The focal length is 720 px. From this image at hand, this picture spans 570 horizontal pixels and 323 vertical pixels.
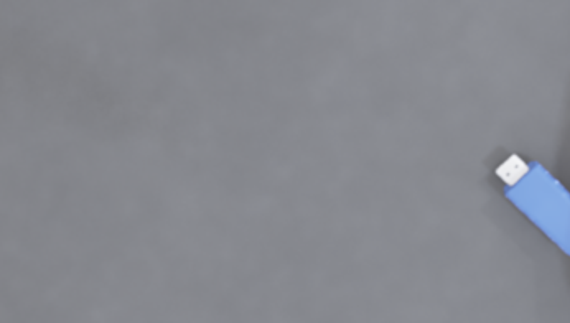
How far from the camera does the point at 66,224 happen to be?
25.0cm

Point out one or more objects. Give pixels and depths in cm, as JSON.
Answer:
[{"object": "plug", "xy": [551, 208], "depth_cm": 21.8}]

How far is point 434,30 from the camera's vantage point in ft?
0.70

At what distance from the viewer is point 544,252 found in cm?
23.0

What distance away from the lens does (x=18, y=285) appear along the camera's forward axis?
0.851ft
